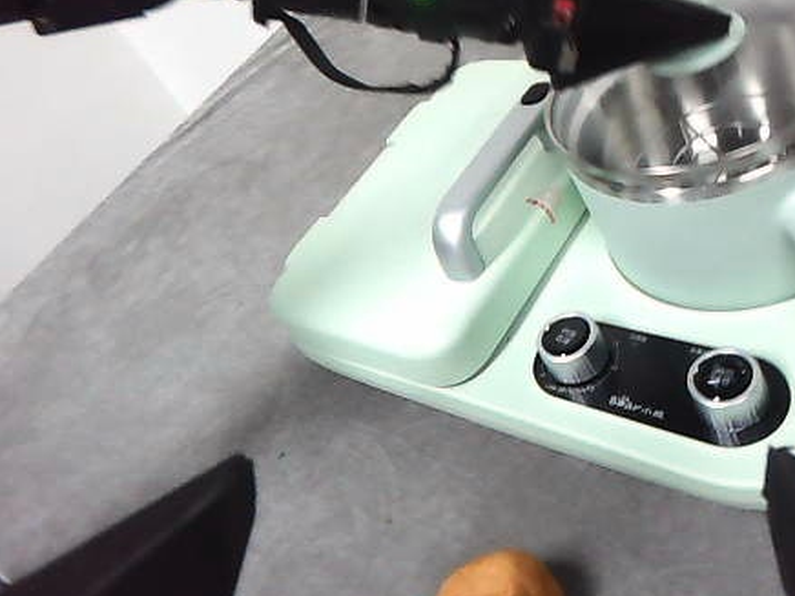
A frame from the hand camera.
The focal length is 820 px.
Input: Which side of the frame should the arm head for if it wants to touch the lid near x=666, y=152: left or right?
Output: right
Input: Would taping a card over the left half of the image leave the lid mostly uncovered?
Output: yes
